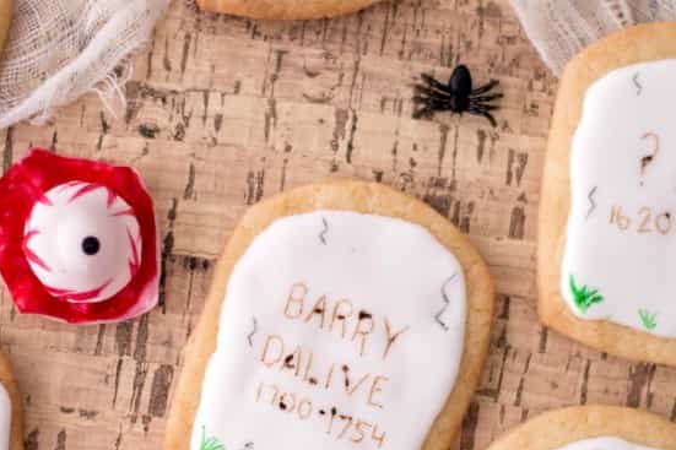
Looking at this picture, how long is the plastic black spider near (455, 96)? Answer in a sentence.
Answer: I'd put the plastic black spider near (455, 96) at 2.2 centimeters.
How wide is the white eyeball candy near (82, 242), so I know how far to open the claw? Answer in a sentence.
Answer: That'd be about 3.0 centimeters.
dist the white eyeball candy near (82, 242) to the plastic black spider near (455, 96)? Answer in a sentence.
Answer: My estimate is 10.2 centimeters.
